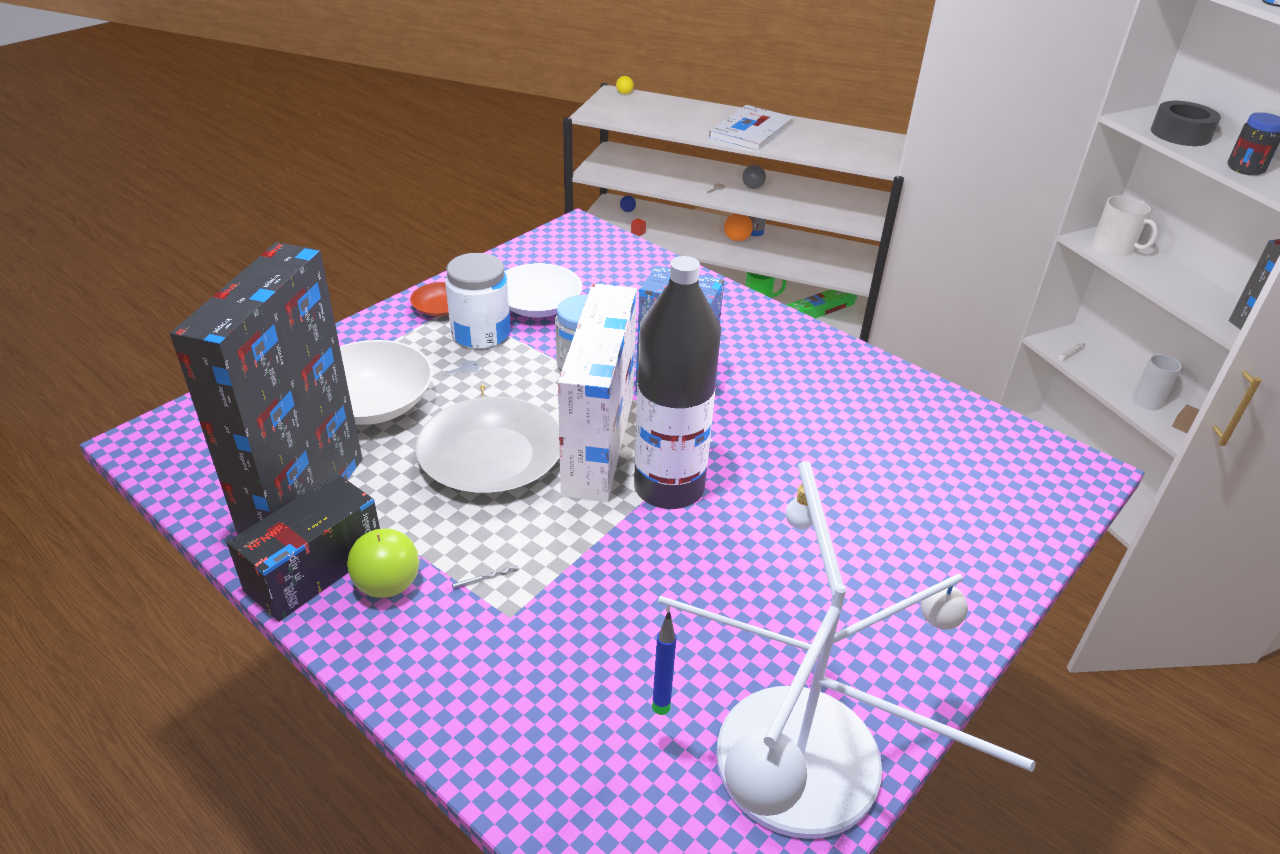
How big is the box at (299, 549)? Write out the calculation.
Real size ≈ 16.2 cm
Endpoints: (242, 588), (374, 500)
Apparent size = √((374 − 242)² + (588 − 500)²) = 159 px
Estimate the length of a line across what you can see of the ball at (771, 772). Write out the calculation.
Real size ≈ 5.4 cm
Endpoints: (725, 772), (806, 772)
Apparent size = 806 − 725 = 81 px
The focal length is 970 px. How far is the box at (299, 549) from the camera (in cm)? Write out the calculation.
Depth = focal length × real size ÷ apparent size = 970 × 16.2 ÷ 159 = 98.8 cm
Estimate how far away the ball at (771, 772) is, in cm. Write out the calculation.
Depth = focal length × real size ÷ apparent size = 970 × 5.4 ÷ 81 = 64.7 cm
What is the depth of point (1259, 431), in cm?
159.6
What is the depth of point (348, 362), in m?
1.32
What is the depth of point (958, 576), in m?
0.84
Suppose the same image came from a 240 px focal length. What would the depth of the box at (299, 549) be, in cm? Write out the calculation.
Depth = focal length × real size ÷ apparent size = 240 × 16.2 ÷ 159 = 24.5 cm
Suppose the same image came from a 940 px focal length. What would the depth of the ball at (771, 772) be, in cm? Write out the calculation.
Depth = focal length × real size ÷ apparent size = 940 × 5.4 ÷ 81 = 62.7 cm
